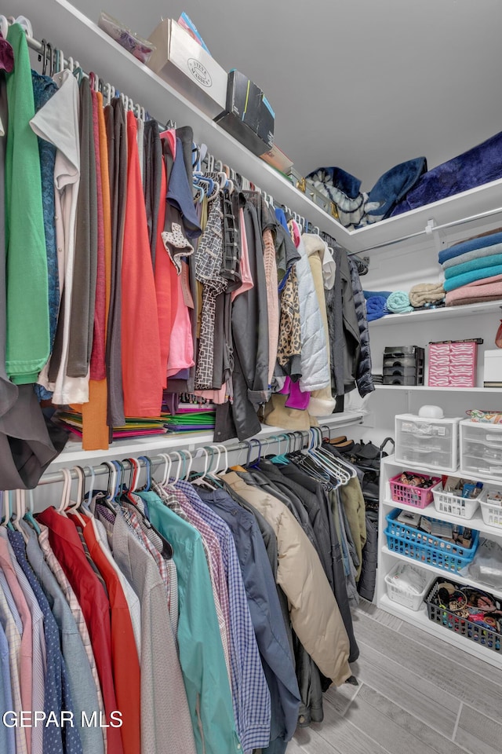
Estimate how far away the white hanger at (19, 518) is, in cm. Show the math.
Endpoints: (22, 489), (24, 541)
Actual span ≈ 13.2 cm
Apparent span = √((24 - 22)² + (541 - 489)²) = 52 px
Focal length ≈ 330 px
Distance from the camera = focal length × actual span / apparent span = 330 × 13.2 / 52 = 83.8 cm
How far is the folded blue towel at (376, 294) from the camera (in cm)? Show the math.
Endpoints: (363, 292), (391, 293)
Actual span ≈ 18.5 cm
Apparent span = √((391 - 363)² + (293 - 292)²) = 28 px
Distance from the camera = focal length × actual span / apparent span = 330 × 18.5 / 28 = 218.0 cm
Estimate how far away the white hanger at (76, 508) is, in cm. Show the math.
Endpoints: (78, 467), (76, 526)
Actual span ≈ 16.7 cm
Apparent span = √((78 - 76)² + (526 - 467)²) = 59 px
Distance from the camera = focal length × actual span / apparent span = 330 × 16.7 / 59 = 93.4 cm
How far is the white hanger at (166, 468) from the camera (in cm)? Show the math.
Endpoints: (164, 453), (166, 484)
Actual span ≈ 11.0 cm
Apparent span = √((166 - 164)² + (484 - 453)²) = 31 px
Distance from the camera = focal length × actual span / apparent span = 330 × 11.0 / 31 = 117.1 cm
